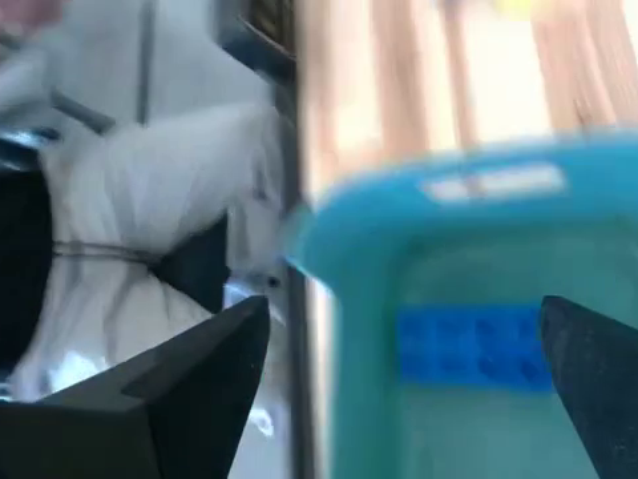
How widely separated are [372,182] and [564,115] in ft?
0.36

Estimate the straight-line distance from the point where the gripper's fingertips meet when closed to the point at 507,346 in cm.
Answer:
8.4

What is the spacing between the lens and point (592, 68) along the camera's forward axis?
18.8 centimetres

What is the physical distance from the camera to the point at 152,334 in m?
0.40

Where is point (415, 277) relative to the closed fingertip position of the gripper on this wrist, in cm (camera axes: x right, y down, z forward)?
(2.8, 0.1, 11.4)

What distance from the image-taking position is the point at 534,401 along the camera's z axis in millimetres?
175

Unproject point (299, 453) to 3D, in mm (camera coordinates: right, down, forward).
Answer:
(-10, 120, 242)

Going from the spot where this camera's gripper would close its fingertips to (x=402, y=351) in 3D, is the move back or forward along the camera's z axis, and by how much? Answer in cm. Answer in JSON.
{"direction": "forward", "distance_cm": 9.0}

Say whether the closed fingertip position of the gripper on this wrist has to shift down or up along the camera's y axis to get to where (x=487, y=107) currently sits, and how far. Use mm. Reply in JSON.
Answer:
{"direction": "up", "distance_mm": 88}

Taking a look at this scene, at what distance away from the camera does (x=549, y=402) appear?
0.17m

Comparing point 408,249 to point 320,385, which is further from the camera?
point 320,385

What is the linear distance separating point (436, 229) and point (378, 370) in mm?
73

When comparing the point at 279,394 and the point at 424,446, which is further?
the point at 279,394

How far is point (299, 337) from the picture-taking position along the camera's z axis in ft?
0.85

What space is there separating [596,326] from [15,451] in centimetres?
9.1

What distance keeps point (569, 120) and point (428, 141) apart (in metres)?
0.07

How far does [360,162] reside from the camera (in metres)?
0.26

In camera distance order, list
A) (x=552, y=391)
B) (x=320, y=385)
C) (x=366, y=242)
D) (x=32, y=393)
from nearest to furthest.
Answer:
(x=552, y=391) < (x=366, y=242) < (x=320, y=385) < (x=32, y=393)

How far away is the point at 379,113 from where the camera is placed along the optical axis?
257 millimetres

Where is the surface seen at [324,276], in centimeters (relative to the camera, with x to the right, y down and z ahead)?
(0.3, 1.5, 17.6)

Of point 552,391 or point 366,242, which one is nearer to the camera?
point 552,391

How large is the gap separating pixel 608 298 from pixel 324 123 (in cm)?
19.2

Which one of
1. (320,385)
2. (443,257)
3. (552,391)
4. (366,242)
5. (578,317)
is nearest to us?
(578,317)

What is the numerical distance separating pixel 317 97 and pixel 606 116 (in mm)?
175

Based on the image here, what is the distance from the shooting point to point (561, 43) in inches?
7.84

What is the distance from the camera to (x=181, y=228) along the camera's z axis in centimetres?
42.6

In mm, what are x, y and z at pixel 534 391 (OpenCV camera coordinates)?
(86, 61, 162)
